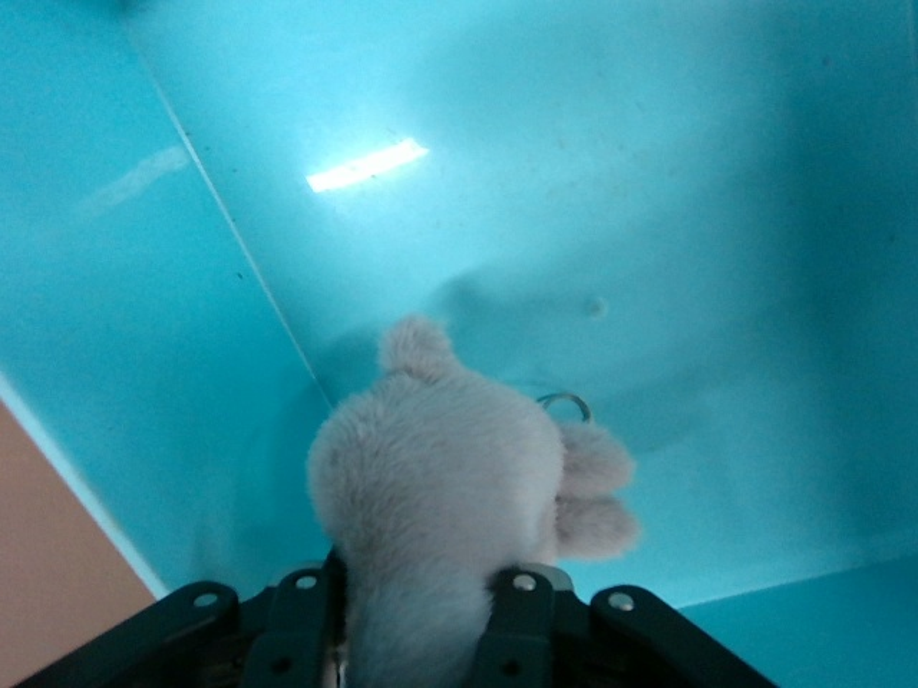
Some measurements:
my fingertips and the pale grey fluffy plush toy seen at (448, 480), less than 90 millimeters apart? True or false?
true

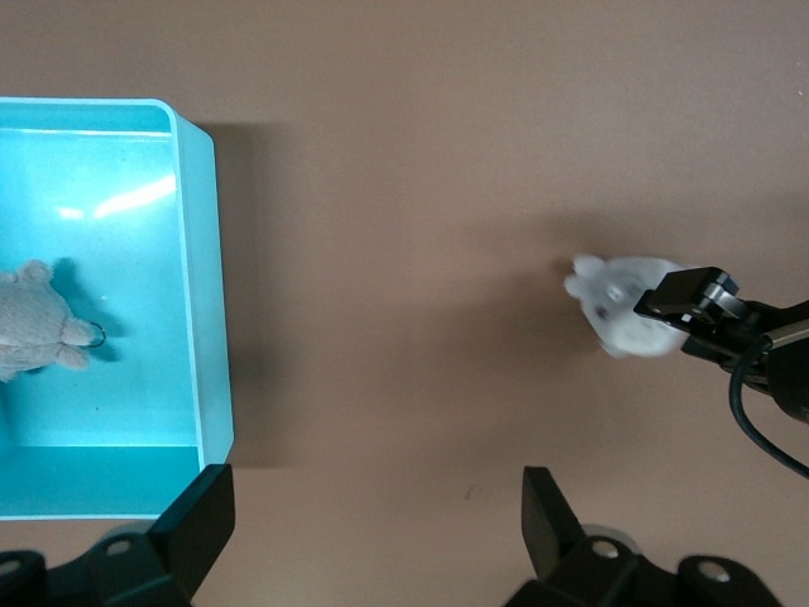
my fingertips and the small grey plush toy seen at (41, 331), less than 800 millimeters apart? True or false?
true

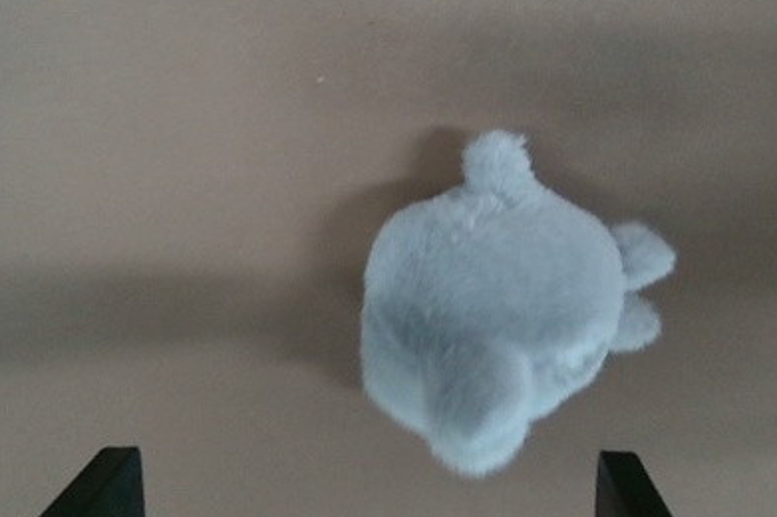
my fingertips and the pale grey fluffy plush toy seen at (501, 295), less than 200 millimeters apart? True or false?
true

